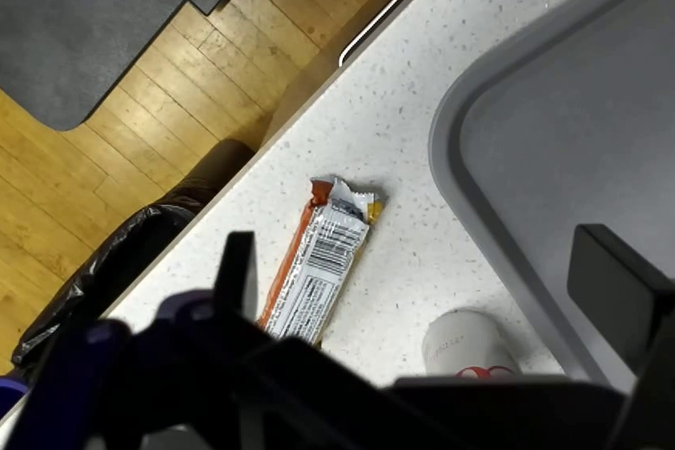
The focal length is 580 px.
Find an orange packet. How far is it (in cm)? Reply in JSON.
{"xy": [319, 267], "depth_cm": 35.9}
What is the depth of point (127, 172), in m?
1.31
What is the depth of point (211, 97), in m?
1.24
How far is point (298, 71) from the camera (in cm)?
121.4
